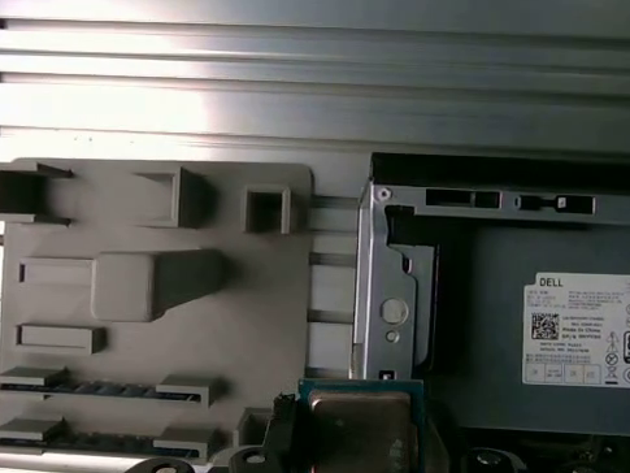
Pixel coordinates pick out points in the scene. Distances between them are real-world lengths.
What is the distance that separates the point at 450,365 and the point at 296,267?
0.570ft

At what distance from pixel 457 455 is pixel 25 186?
1.125 feet

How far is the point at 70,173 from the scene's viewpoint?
14.31 inches

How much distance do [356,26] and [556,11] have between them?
138 mm

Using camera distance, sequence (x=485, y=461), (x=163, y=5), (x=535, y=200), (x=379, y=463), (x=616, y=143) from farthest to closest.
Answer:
(x=163, y=5) > (x=616, y=143) > (x=535, y=200) > (x=379, y=463) > (x=485, y=461)

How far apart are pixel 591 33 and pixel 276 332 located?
0.299 m

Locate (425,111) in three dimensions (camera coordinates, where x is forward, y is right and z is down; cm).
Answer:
(35.5, 7.7, -8.7)

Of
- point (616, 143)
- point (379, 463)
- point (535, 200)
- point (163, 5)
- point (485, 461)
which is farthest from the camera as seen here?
point (163, 5)

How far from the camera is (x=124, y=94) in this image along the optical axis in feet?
1.217

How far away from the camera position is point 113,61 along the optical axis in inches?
14.62

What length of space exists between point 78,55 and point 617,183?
36.1cm

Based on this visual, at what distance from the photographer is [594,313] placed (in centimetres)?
19.4

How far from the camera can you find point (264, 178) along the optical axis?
357mm

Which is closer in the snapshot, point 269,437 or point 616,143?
point 269,437

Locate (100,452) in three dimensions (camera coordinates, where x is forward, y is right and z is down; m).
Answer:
(0.338, -0.140, 0.142)

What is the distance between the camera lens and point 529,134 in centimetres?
34.9

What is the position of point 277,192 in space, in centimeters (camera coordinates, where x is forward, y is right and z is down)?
(32.0, -2.3, -2.7)

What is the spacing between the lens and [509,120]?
0.350 m

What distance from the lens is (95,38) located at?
0.373 meters

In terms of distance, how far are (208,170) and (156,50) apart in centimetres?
9.8

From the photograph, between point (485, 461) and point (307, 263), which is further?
point (307, 263)

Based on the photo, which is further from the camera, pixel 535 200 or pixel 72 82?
pixel 72 82

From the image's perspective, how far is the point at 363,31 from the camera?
1.177 feet
